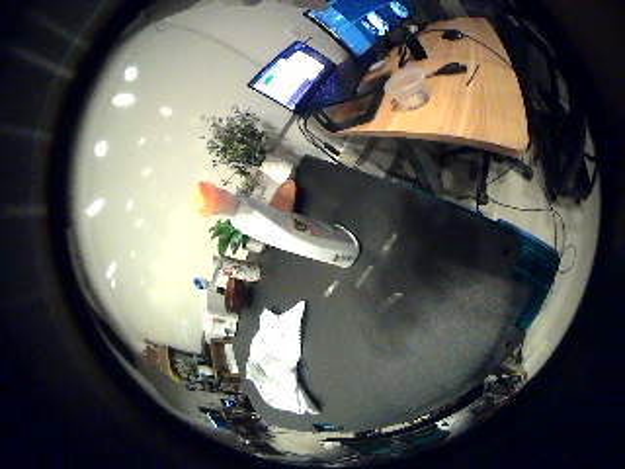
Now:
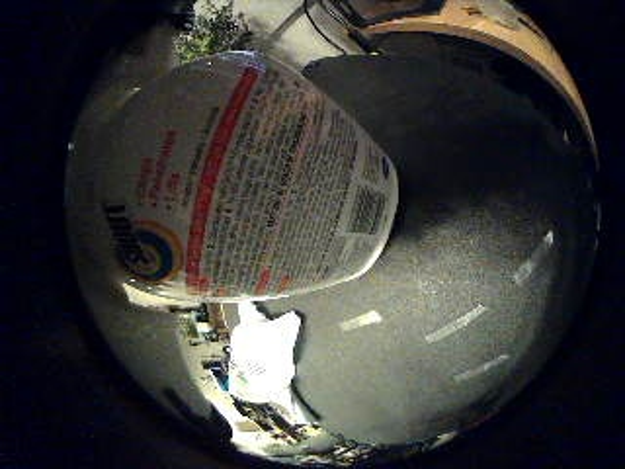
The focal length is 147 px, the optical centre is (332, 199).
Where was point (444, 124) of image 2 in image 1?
[355, 203]
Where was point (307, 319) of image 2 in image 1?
[309, 303]
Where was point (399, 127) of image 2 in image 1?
[341, 207]
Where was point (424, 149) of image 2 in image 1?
[348, 215]
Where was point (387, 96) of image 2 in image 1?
[338, 192]
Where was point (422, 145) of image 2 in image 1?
[348, 213]
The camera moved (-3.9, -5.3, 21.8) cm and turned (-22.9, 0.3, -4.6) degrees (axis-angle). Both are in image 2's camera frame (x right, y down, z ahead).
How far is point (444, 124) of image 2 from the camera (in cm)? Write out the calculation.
In image 1: (355, 203)
Lens distortion: too large to triangulate
Estimated depth: about 9.6 cm
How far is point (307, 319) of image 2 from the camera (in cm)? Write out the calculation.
In image 1: (309, 303)
Lens distortion: too large to triangulate
Estimated depth: about 15.7 cm
